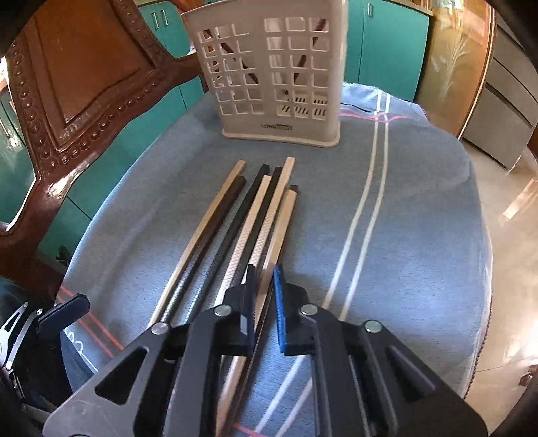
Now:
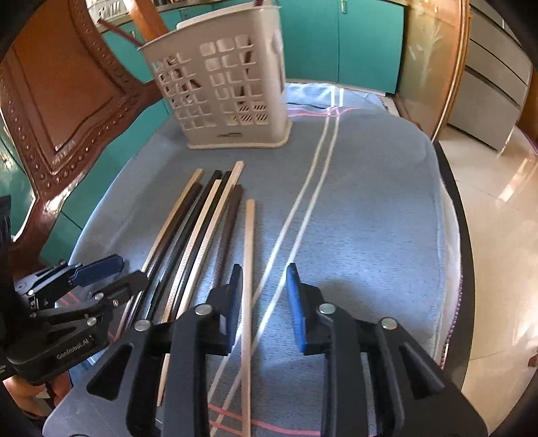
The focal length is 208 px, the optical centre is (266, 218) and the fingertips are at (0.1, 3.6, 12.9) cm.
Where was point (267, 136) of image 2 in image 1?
[320, 134]
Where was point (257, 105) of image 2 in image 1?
[318, 98]
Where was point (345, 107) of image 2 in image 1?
[392, 114]
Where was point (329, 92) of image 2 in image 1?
[375, 95]
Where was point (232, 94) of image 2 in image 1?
[291, 81]
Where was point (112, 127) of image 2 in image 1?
[135, 103]
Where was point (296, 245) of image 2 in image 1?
[361, 259]
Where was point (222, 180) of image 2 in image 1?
[272, 177]
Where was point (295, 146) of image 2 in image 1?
[347, 149]
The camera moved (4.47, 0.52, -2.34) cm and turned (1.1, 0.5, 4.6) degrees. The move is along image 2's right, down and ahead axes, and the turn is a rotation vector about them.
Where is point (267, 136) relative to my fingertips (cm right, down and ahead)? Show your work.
Match in image 1: (320, 134)
Lens distortion: too large to triangulate
Depth by eye ≈ 21.8 cm
Right of the camera ≈ 0.1 cm
Down from the camera ≈ -9.1 cm
Offset = (right, down, depth) - fingertips = (0.1, -9.1, 21.8) - (0.1, 3.6, 12.9) = (0.0, -12.7, 8.9) cm
Is that point where the fingertips would close? no
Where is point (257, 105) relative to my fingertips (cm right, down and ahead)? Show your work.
Match in image 1: (318, 98)
Lens distortion: too large to triangulate
Depth by eye ≈ 18.5 cm
Right of the camera ≈ -0.9 cm
Down from the camera ≈ -11.3 cm
Offset = (right, down, depth) - fingertips = (-0.9, -11.3, 18.5) - (0.1, 3.6, 12.9) = (-1.0, -14.9, 5.6) cm
Is that point where the fingertips would close? no
